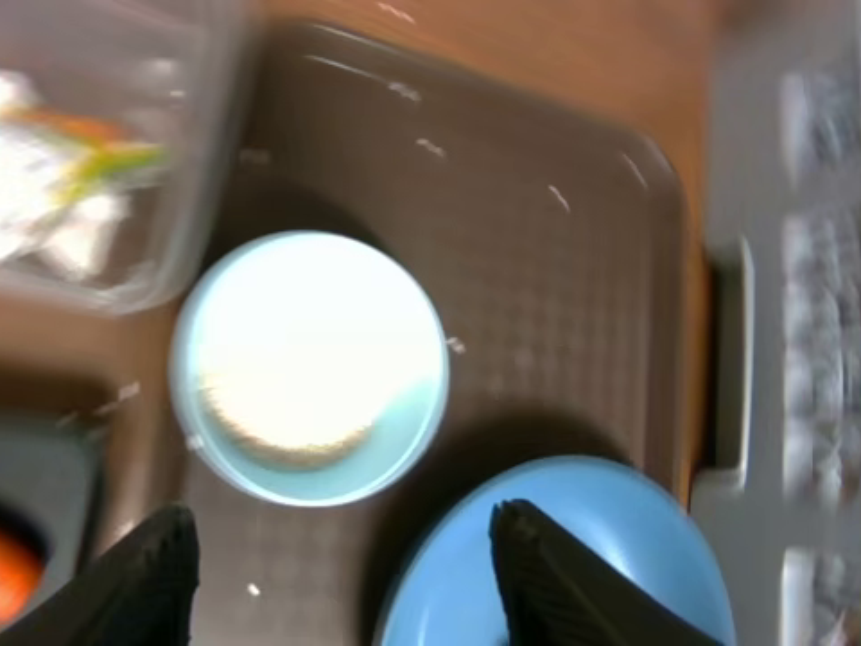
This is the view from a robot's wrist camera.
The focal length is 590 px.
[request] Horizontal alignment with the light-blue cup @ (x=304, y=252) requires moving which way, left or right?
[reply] Pretty sure it's left.
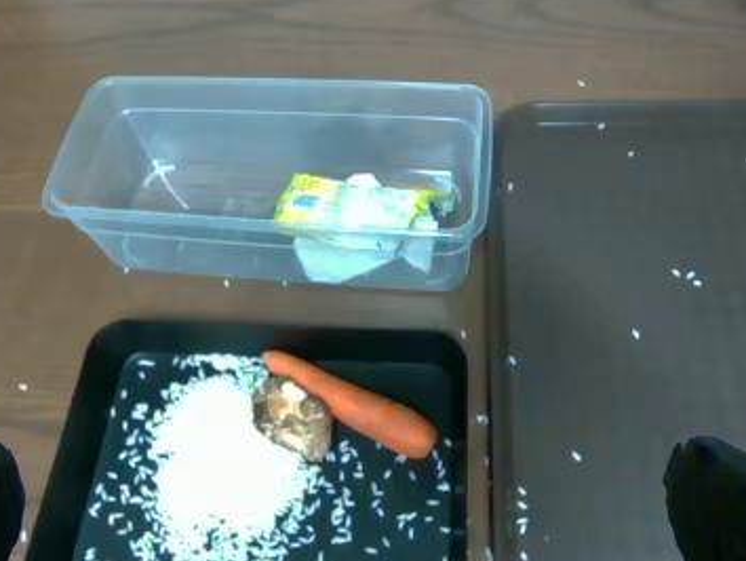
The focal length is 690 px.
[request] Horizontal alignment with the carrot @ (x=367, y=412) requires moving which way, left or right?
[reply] Pretty sure it's right.
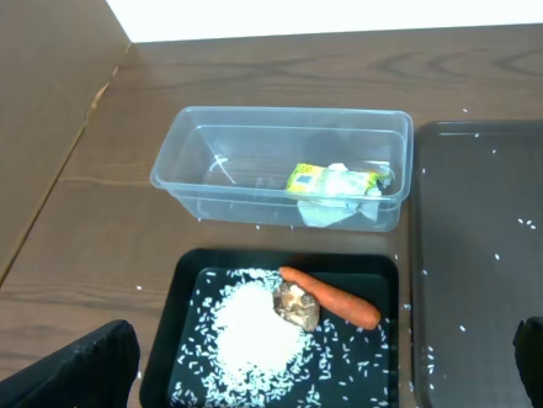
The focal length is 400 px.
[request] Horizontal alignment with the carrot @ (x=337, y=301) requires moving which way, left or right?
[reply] Pretty sure it's right.
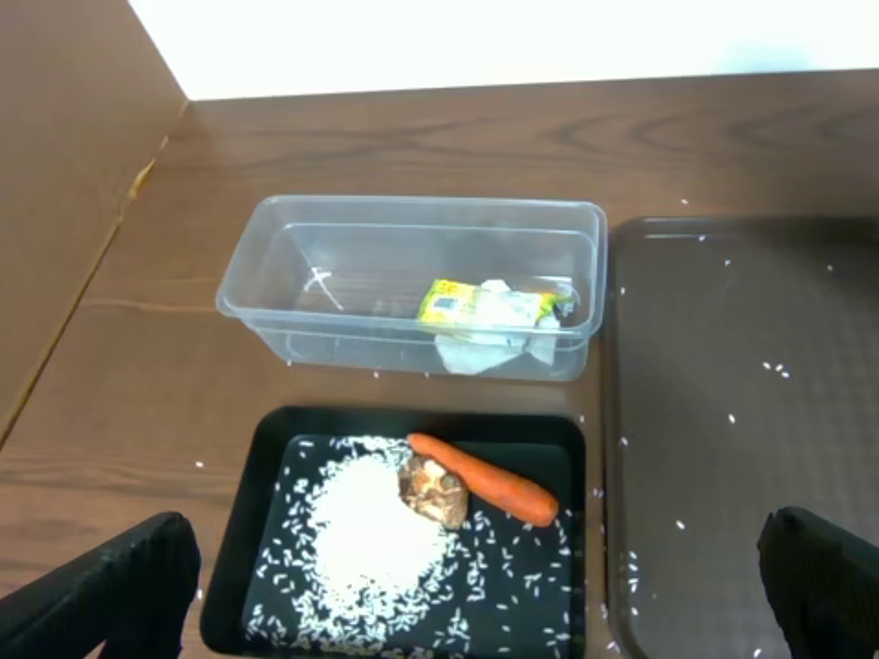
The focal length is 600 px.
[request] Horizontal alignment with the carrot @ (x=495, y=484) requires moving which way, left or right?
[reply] Pretty sure it's right.
